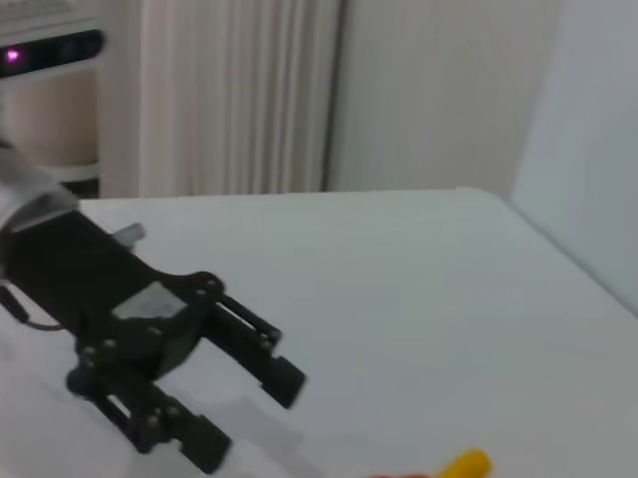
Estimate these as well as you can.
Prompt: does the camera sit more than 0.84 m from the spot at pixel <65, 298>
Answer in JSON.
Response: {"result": false}

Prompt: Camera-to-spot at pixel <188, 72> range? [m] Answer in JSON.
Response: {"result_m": 1.84}

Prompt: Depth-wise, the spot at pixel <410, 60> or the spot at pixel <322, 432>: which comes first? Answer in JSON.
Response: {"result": "spot at pixel <322, 432>"}

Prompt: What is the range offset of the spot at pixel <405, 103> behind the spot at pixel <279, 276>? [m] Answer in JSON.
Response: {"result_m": 0.97}

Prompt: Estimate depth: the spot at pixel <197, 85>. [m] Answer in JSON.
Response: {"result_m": 1.87}

